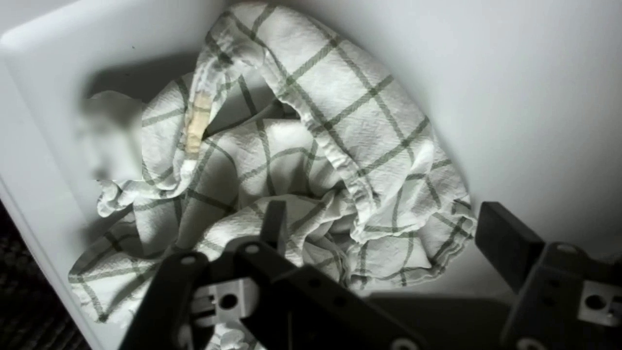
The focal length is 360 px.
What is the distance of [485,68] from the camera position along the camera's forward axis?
0.262 meters

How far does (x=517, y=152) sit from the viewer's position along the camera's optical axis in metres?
0.280

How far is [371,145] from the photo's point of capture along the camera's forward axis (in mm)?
232

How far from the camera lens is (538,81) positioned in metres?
0.267

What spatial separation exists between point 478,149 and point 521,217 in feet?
0.232

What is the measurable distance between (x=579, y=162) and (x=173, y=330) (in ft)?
1.055

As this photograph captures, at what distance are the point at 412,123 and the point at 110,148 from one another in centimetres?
19.5

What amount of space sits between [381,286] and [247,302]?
194 millimetres

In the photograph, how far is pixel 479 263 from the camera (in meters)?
0.300

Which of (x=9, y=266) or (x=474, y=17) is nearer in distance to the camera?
(x=474, y=17)

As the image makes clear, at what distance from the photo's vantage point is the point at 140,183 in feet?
0.770

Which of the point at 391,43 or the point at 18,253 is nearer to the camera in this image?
the point at 391,43

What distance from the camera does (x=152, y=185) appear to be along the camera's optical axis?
23.5 centimetres

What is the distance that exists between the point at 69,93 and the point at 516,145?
12.91 inches

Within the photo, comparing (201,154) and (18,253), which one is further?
(18,253)

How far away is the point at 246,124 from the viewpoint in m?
0.236

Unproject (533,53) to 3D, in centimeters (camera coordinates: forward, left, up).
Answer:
(26.2, -16.2, 9.0)

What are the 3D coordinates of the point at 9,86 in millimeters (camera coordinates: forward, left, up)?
(240, 203, 60)

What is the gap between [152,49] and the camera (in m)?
0.241

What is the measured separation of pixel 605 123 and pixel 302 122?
0.241 m

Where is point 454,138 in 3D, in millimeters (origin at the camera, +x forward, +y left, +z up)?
(273, -109, 29)
